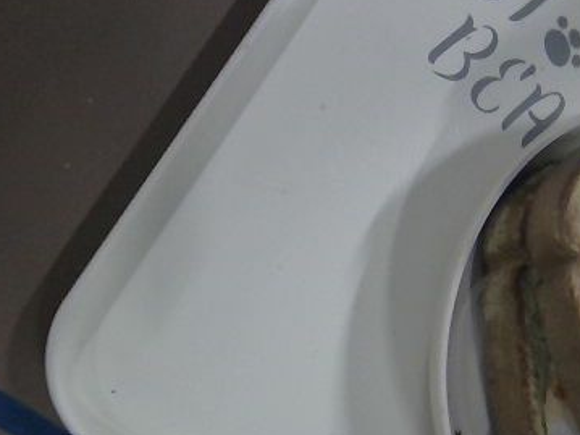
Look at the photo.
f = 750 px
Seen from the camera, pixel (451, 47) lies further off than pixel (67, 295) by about 7 cm.
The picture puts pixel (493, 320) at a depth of 28 cm.
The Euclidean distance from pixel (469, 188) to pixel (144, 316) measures 13 cm.
